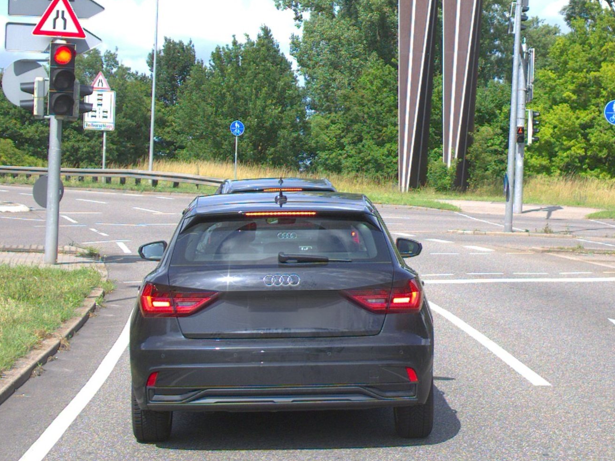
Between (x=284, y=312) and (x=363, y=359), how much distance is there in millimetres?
499

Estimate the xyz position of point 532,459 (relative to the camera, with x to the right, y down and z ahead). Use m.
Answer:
(1.22, 1.24, 8.76)

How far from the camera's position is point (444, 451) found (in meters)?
8.89

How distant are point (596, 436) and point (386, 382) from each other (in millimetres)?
1467

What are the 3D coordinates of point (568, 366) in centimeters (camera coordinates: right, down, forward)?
(207, 107, 1282)

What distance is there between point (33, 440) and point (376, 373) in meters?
2.12

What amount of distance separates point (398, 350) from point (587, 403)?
252cm

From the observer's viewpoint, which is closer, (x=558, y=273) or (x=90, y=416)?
(x=90, y=416)

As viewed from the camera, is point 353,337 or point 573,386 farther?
point 573,386

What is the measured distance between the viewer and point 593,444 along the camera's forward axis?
9085 millimetres

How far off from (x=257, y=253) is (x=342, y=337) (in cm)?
185

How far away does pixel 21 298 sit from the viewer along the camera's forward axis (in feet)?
55.9

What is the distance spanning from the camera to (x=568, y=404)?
10693 mm

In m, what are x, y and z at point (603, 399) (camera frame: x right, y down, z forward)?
(2.01, 1.14, 10.93)

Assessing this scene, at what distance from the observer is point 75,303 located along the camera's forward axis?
1706 centimetres

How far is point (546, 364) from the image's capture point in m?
12.8

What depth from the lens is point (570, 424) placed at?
32.3 ft

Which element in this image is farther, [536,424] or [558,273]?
[558,273]

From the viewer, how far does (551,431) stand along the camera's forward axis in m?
9.52

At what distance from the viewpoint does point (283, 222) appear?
29.7ft

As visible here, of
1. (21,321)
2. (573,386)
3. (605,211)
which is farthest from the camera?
(605,211)

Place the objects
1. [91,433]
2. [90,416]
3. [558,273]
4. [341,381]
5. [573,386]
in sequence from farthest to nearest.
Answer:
1. [558,273]
2. [573,386]
3. [90,416]
4. [91,433]
5. [341,381]

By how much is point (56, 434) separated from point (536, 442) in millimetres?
2810
